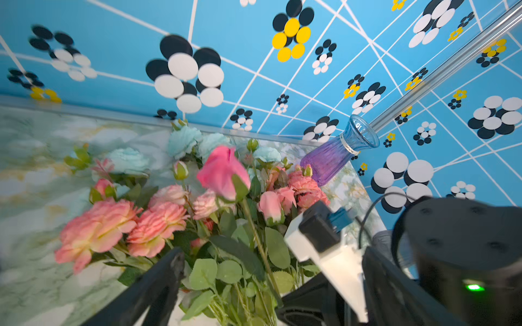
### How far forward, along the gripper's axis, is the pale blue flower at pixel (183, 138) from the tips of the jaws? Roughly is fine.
0.28 meters.

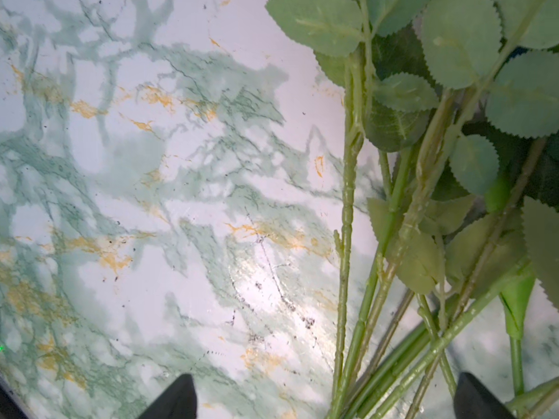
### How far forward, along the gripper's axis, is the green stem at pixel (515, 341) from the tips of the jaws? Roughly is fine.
0.06 meters.

